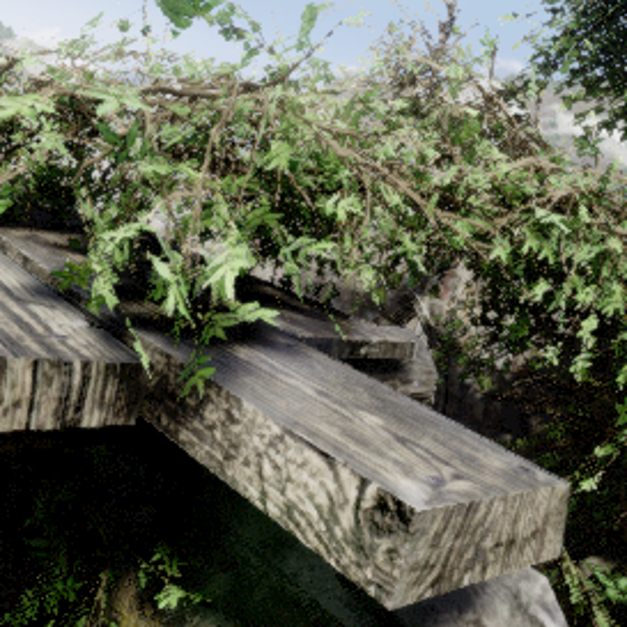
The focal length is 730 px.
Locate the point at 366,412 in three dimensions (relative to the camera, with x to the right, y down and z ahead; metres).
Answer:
(0.11, 0.19, 1.54)

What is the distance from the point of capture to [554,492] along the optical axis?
1.48 m

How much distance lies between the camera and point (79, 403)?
4.72 ft

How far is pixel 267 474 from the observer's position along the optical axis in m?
1.32

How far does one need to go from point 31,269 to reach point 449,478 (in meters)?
1.30

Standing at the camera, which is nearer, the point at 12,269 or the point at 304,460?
the point at 304,460

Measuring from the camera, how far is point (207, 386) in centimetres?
145

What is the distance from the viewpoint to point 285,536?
2263 mm

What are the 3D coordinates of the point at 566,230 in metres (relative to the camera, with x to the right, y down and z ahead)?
(1.12, -0.38, 3.25)

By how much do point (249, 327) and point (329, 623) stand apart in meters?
0.78

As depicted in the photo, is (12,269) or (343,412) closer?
(343,412)

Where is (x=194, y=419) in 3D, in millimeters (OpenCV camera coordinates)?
(-233, 197, 1459)

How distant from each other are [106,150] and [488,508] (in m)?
1.18

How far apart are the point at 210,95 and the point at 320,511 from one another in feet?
4.37

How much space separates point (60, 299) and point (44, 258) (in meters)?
0.41

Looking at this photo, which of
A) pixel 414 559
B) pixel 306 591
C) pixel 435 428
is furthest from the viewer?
pixel 306 591

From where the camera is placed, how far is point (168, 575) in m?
2.19

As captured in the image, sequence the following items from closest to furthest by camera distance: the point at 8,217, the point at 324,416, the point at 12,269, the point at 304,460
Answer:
the point at 304,460, the point at 324,416, the point at 12,269, the point at 8,217

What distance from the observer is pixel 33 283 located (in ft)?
5.97

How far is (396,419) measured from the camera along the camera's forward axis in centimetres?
157

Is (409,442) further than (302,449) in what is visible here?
Yes

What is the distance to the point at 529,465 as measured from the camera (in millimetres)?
1563

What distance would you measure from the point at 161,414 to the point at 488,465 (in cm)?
65
